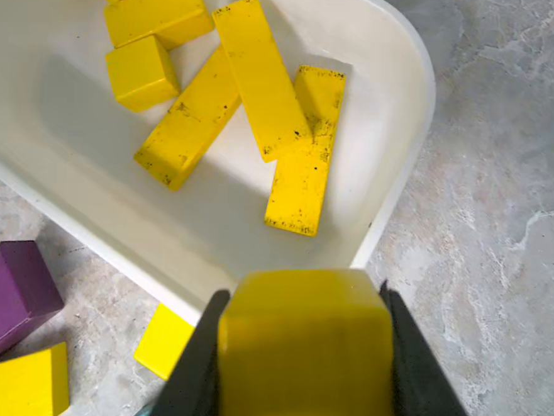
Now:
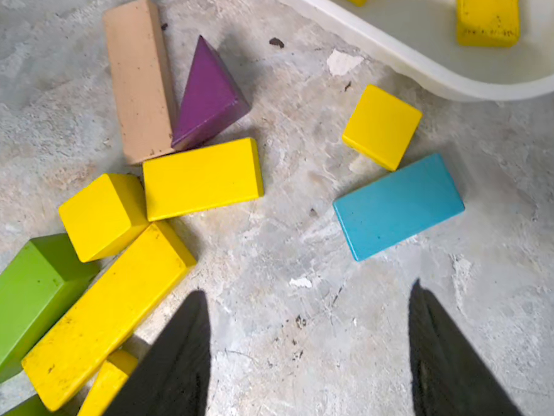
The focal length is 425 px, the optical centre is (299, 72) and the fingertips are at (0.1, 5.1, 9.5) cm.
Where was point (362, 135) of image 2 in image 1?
[151, 354]
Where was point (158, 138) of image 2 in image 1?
out of view
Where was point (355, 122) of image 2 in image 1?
[145, 340]
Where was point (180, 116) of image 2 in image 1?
out of view
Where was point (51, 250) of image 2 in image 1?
out of view
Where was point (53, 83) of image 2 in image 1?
out of view
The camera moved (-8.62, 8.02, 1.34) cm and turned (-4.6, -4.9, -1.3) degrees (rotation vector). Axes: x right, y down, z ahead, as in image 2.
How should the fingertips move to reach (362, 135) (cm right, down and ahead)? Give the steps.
Same point in image 1: (151, 354)
Lens distortion: small
With the camera's turn undone = (151, 354) rotated by (4.6, 4.9, 1.3) degrees = (191, 298)
Parallax in x = 191 - 362 = -171 px
Pixels from centre = 191 - 299 = -108 px
Depth = (focal length * move right - pixels from centre * move ahead) / parallax = (425 * (-8.62) - (-108) * 1.34) / (-171) = (-3663.5 - (-144.72)) / (-171) = -3518.78 / (-171) = 20.6 cm
Right of the camera ≈ 3.1 cm
Down from the camera ≈ 2.8 cm
Offset = (right, down, depth) - fingertips = (3.1, 2.8, 20.6) - (0.1, 5.1, 9.5) = (3.0, -2.3, 11.1) cm
Would the fingertips close on that exact spot? no
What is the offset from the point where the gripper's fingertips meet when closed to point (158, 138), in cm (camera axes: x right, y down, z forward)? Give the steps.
Same point in image 1: out of view, so can't triangulate
Depth by eye ≈ 23.3 cm
Right of the camera ≈ -7.7 cm
Down from the camera ≈ 3.4 cm
Offset = (right, down, depth) - fingertips = (-7.7, 3.4, 23.3) - (0.1, 5.1, 9.5) = (-7.8, -1.7, 13.8) cm
Would the fingertips close on that exact spot? no
